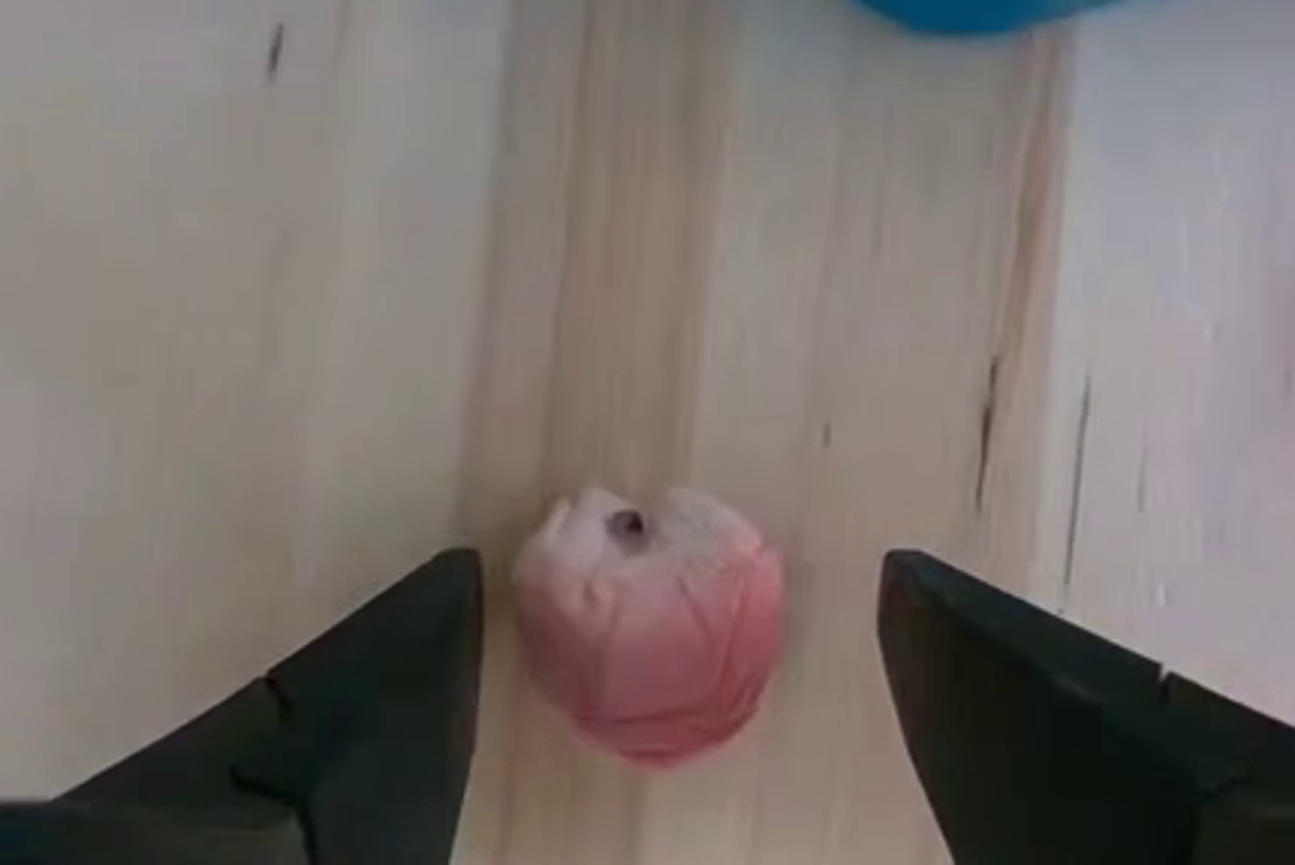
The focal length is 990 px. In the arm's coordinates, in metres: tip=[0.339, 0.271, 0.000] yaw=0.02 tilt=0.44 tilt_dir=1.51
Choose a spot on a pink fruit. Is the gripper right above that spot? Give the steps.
Pink fruit: pixel (652, 619)
Where the gripper would land: (707, 593)
Gap right in the image ≈ -0.007 m
Gap up in the image ≈ -0.001 m
Image right, in the arm's axes = (cos(yaw), sin(yaw)) = (cos(0.02), sin(0.02)) = (1.000, 0.020)
Image up, in the arm's axes = (-sin(yaw), cos(yaw)) = (-0.020, 1.000)
Move = gap right * image right + gap up * image up = -0.007 * (1.000, 0.020) + (-0.001) * (-0.020, 1.000) = (-0.007, -0.001) m
New position = tip + move = (0.339, 0.271) + (-0.007, -0.001) = (0.332, 0.270) m
Length of the move = sqrt((-0.007)^2 + (-0.001)^2) = 0.007 m
Lined up (within 0.02 m)? 0.007 < 0.02, so yes
